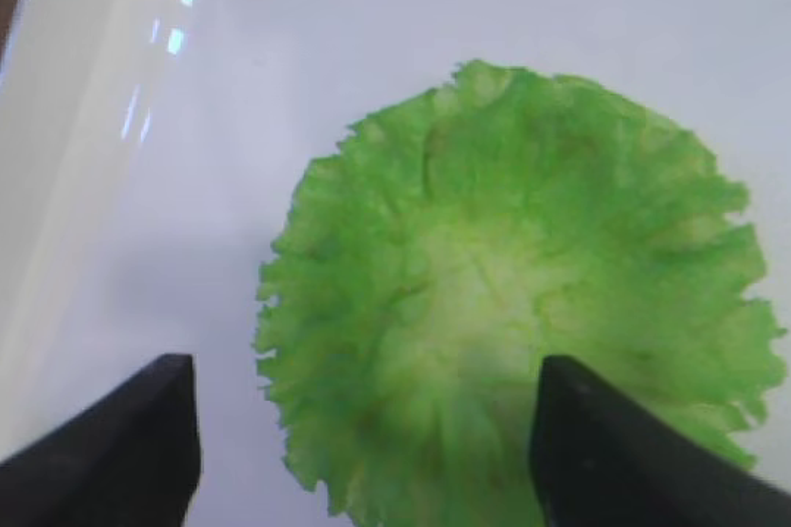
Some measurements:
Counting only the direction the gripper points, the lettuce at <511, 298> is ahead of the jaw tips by 0.045 m.
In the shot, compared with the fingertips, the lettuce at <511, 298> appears higher.
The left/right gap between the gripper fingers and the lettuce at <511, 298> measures 0.034 m right.
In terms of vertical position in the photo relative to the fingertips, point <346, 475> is further down.
